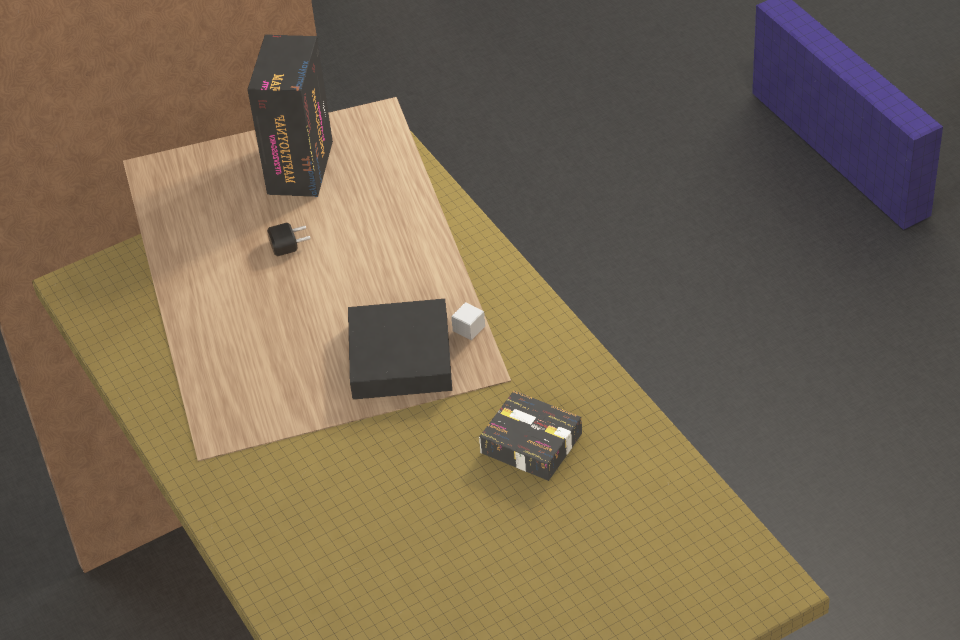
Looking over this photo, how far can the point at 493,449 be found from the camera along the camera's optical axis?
7.180 feet

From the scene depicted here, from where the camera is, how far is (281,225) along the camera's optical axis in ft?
7.982

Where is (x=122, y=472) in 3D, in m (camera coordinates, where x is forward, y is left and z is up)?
(3.123, 0.542, -0.231)

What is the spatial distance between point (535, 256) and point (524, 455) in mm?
1500

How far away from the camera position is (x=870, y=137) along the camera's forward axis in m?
3.594

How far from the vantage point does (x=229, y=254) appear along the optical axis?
2440mm

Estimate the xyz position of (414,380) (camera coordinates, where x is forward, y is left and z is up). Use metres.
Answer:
(2.252, 0.072, -0.066)

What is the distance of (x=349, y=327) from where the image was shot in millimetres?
2305

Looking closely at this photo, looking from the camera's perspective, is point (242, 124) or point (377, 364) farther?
point (242, 124)

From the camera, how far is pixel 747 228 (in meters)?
3.658

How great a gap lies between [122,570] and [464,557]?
4.074 ft

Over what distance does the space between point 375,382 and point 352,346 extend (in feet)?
0.192

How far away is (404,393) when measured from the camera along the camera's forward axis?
2.266 metres

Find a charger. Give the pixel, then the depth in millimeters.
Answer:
(284, 238), 2418 millimeters

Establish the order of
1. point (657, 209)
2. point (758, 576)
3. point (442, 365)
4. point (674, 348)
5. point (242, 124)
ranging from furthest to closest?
point (657, 209) > point (674, 348) > point (242, 124) > point (442, 365) > point (758, 576)

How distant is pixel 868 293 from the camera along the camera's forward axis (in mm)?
3530

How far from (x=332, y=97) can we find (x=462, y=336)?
173.3 cm

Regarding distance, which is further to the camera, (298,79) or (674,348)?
(674,348)
